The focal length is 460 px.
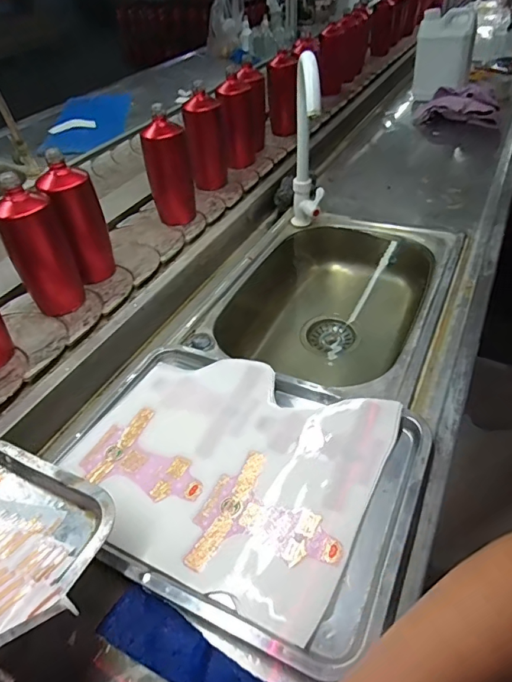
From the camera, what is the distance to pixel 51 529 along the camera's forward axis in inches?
16.46

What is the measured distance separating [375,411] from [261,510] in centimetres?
17.0

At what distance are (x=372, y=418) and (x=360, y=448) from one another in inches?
1.52

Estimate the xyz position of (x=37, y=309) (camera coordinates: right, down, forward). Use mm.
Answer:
(-345, -50, 725)

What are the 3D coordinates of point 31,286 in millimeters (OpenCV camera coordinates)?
(-336, -82, 687)

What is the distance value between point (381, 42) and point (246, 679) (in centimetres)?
240.5

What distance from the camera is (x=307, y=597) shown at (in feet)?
1.31

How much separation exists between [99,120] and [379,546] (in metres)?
1.54

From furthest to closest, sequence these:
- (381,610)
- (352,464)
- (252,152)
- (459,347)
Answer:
(252,152), (459,347), (352,464), (381,610)

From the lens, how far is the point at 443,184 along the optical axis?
1.00 metres

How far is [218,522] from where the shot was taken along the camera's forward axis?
461mm

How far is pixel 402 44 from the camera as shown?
2.06 metres

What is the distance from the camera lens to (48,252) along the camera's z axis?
2.176 feet

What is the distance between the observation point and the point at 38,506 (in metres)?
0.44

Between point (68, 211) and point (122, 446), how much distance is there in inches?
14.92

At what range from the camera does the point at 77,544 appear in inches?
15.92

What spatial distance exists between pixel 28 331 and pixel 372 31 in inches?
81.36

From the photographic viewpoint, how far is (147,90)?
175.0 centimetres

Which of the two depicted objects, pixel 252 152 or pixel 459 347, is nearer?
pixel 459 347

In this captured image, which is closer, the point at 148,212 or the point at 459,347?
the point at 459,347

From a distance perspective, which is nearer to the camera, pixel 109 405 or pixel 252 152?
pixel 109 405

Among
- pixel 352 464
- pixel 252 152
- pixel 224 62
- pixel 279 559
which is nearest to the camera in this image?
pixel 279 559

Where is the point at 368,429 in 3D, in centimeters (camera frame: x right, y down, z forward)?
(12.6, 10.0, 51.7)
